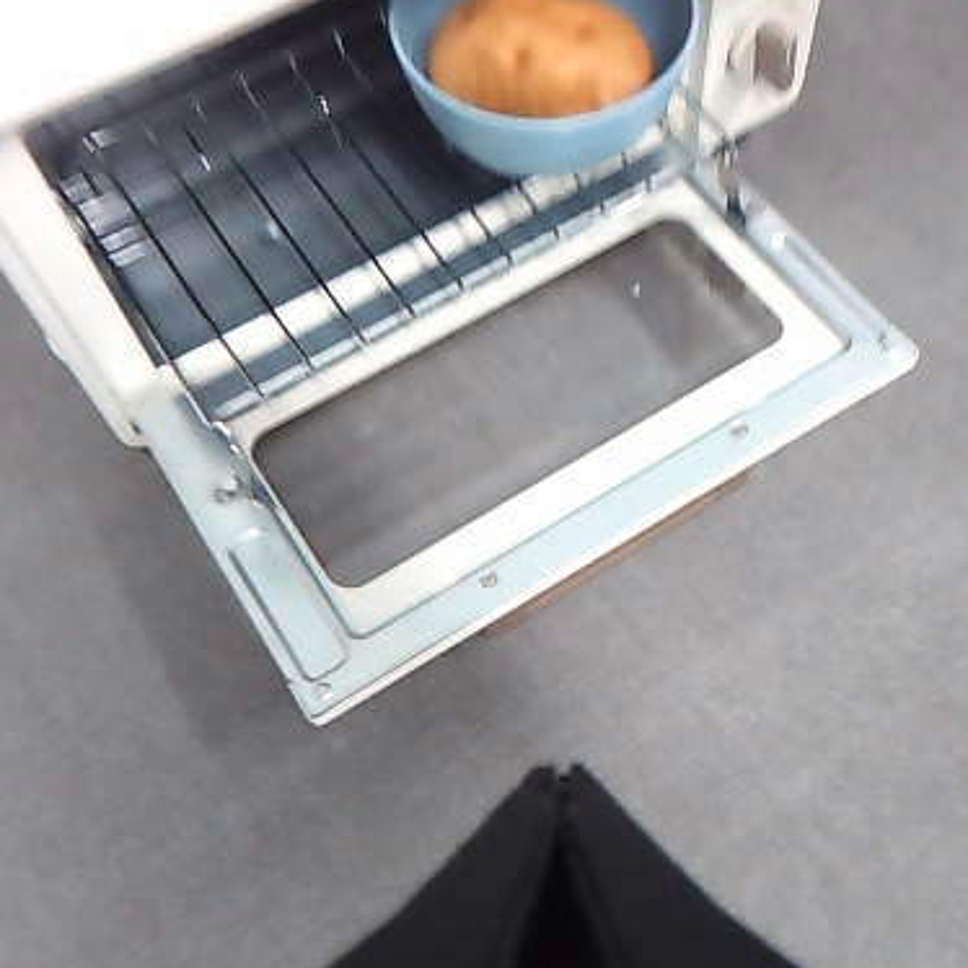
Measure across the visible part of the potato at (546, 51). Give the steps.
Physical span ≈ 8.8 cm
Edge pixels: (439, 30), (652, 73)
Span in the image = sqrt((652 - 439)^2 + (73 - 30)^2) = 217 px
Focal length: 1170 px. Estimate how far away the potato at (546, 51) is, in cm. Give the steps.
Distance = focal length * physical span / span in the image = 1170 * 8.8 / 217 = 47.4 cm
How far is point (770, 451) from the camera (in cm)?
47.8
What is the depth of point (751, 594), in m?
0.499
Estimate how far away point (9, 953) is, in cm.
44.3
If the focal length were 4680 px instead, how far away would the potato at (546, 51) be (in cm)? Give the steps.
Distance = focal length * physical span / span in the image = 4680 * 8.8 / 217 = 189.8 cm
